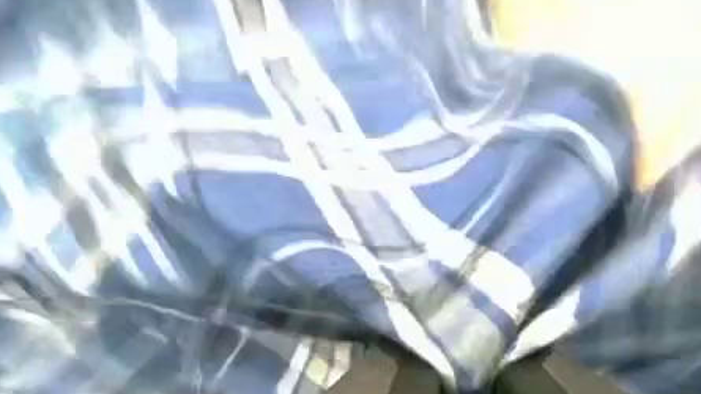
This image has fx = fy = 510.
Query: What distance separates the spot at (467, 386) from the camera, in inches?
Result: about 2.9 in
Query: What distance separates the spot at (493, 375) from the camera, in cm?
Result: about 6.8 cm
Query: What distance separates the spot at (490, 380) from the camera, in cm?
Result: about 6.9 cm
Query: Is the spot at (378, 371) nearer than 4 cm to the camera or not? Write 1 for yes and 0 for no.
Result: 0
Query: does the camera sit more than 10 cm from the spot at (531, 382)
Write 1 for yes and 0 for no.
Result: 0
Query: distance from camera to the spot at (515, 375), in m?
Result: about 0.064 m
